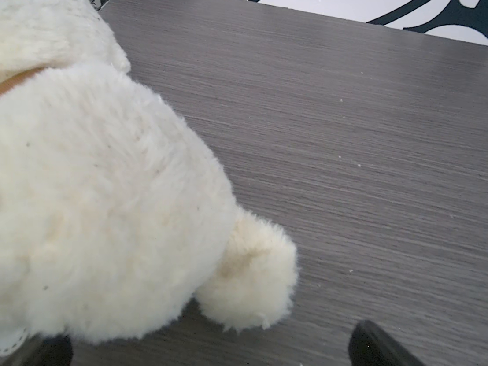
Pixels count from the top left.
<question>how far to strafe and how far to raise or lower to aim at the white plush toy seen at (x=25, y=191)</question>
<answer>The offset is 5.0 centimetres left and 4.6 centimetres up.</answer>
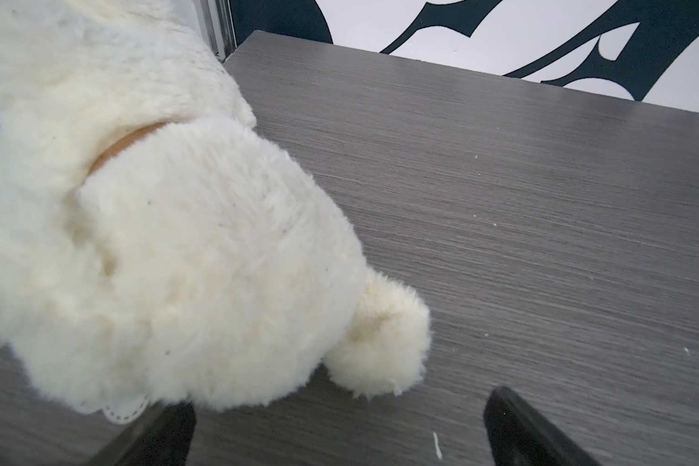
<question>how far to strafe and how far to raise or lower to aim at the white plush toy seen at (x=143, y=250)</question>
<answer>The offset is 5.1 centimetres left and 4.7 centimetres up.</answer>
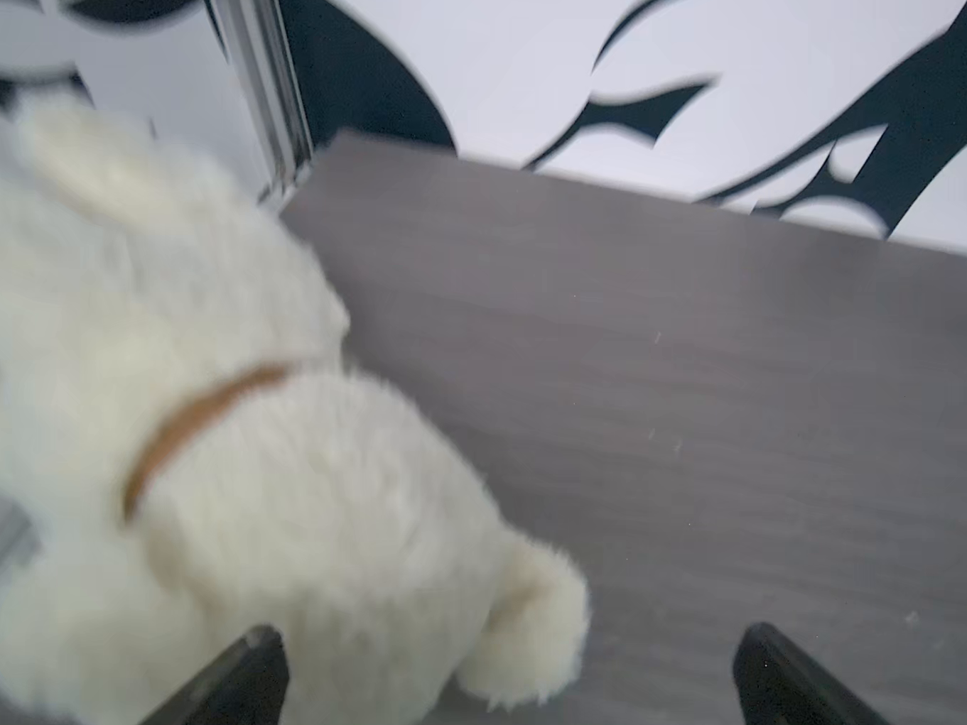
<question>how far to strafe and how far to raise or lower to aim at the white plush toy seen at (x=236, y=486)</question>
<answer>The offset is 6.0 centimetres left and 2.0 centimetres up.</answer>
